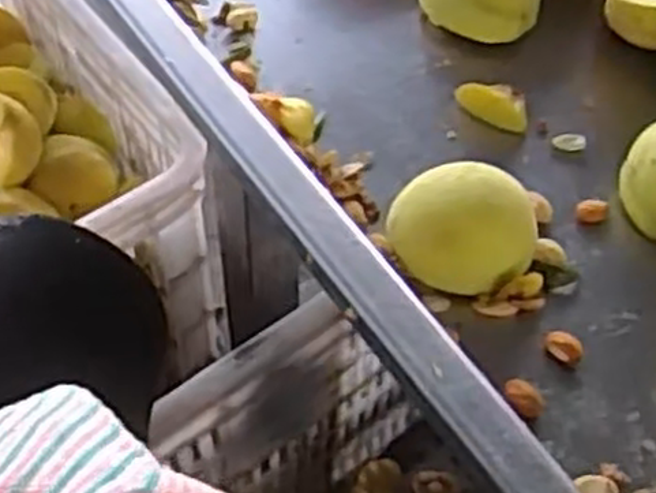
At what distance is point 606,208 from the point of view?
0.461m

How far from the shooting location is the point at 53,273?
1.426 feet

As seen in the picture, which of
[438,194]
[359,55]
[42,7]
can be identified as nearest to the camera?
[438,194]

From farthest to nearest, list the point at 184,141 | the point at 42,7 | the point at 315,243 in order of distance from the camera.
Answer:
the point at 42,7
the point at 184,141
the point at 315,243

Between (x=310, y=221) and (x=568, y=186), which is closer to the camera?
(x=310, y=221)

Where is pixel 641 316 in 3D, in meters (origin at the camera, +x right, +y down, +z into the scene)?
(0.135, 0.030, 0.428)

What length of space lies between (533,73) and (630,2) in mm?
58

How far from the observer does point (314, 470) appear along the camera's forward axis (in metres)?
0.708

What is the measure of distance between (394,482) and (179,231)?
0.884 ft

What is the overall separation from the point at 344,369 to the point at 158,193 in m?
0.158

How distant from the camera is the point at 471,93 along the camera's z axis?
0.489 m

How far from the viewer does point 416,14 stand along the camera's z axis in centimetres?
53.1

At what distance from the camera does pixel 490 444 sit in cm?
33.3

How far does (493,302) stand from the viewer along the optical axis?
42.0 centimetres

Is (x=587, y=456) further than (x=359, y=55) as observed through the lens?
No

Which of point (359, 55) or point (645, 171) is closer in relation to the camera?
point (645, 171)

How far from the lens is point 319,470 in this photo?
0.713 m

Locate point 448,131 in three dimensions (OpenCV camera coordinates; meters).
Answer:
(0.058, -0.056, 0.482)

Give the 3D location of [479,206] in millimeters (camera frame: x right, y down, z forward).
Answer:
(63, -17, 414)

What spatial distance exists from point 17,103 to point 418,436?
0.398m

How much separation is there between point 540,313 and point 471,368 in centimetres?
8.6

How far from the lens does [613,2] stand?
0.503 m
